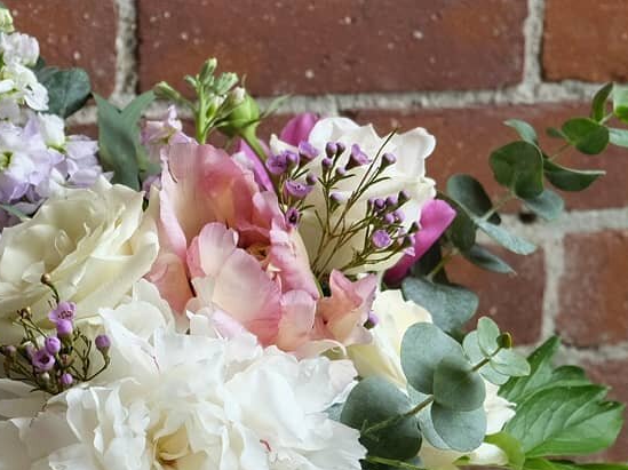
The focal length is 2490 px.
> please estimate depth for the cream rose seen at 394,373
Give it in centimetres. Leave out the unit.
94.4
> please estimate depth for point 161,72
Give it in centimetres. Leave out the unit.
122.9
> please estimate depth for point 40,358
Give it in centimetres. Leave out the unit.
89.0
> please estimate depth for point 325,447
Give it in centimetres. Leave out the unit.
89.0
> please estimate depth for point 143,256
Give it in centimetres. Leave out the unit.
90.4
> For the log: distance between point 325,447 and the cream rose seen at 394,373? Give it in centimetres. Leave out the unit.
6.8
